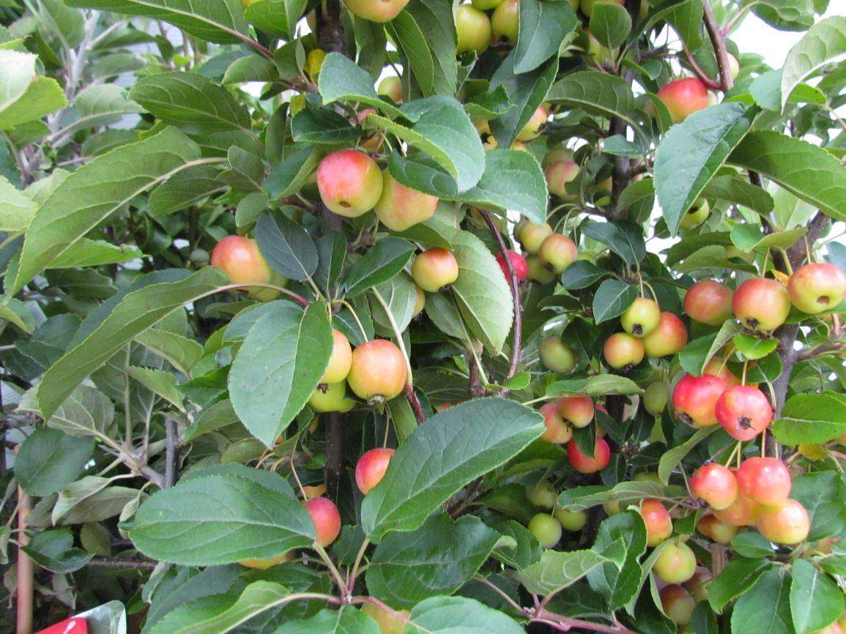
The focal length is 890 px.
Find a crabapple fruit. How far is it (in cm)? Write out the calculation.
Pixel: (349, 182)
Endpoints: (332, 153), (366, 212)
Size in the image = sqrt((366 - 332)**2 + (212 - 153)**2) = 68 px
Real size ~ 3.0 cm
Distance from the camera = focal length * real size / size in the image = 890 * 3.0 / 68 = 39.3 cm
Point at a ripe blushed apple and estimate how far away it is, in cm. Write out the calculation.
Pixel: (246, 266)
Endpoints: (218, 241), (278, 295)
Size in the image = sqrt((278 - 218)**2 + (295 - 241)**2) = 81 px
Real size ~ 3.8 cm
Distance from the camera = focal length * real size / size in the image = 890 * 3.8 / 81 = 41.8 cm
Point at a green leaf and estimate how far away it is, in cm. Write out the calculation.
Pixel: (98, 196)
Endpoints: (6, 289), (181, 134)
Size in the image = sqrt((181 - 6)**2 + (289 - 134)**2) = 234 px
Real size ~ 10.0 cm
Distance from the camera = focal length * real size / size in the image = 890 * 10.0 / 234 = 38.0 cm
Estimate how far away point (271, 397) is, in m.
0.343
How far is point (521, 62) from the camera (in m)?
0.425
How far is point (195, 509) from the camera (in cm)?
36.4
